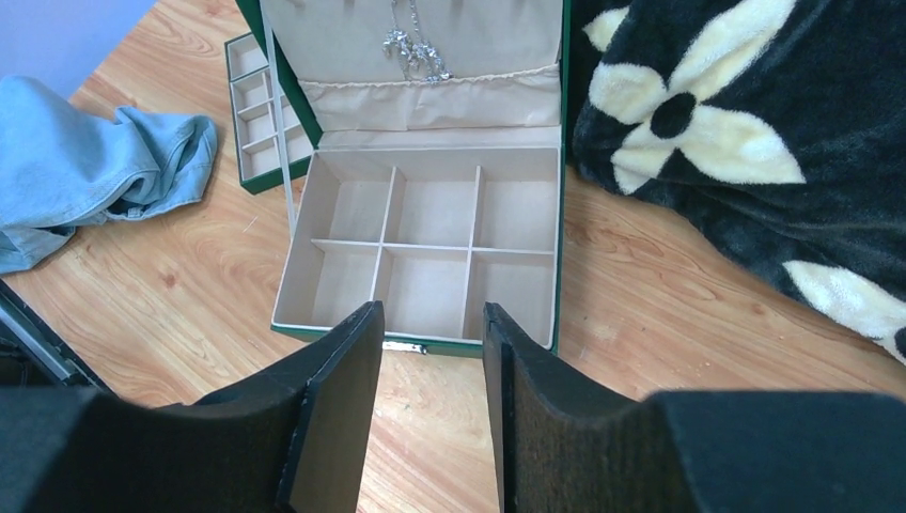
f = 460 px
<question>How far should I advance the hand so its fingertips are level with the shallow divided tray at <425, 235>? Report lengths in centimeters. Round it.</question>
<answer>around 21 centimetres</answer>
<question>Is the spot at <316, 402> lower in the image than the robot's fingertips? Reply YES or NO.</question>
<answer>YES</answer>
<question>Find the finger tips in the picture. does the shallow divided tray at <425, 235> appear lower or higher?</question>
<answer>higher</answer>
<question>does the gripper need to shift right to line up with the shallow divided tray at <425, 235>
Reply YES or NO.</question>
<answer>NO</answer>
